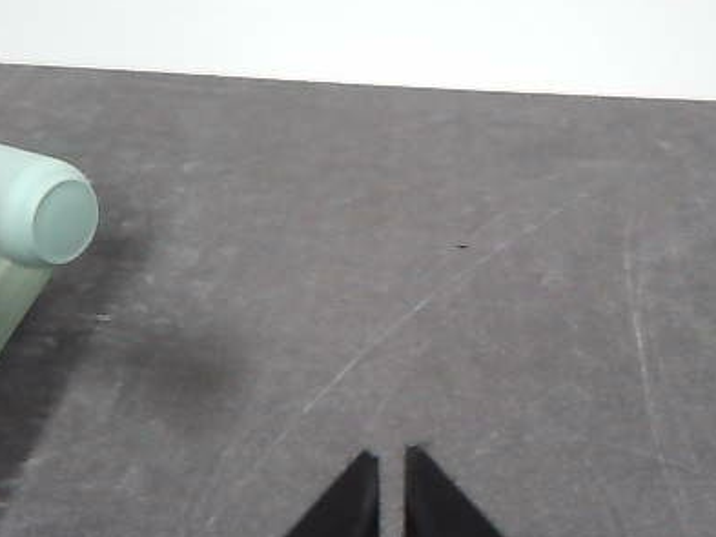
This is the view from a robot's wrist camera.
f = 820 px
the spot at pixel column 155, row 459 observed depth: 306 mm
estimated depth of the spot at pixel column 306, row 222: 478 mm
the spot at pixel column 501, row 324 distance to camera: 394 mm
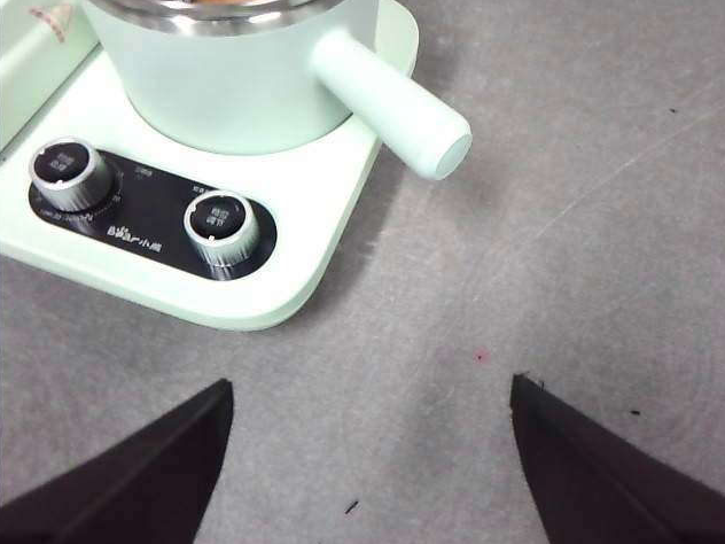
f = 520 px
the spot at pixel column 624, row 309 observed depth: 318 mm
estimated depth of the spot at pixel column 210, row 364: 295 mm
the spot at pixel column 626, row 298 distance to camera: 321 mm
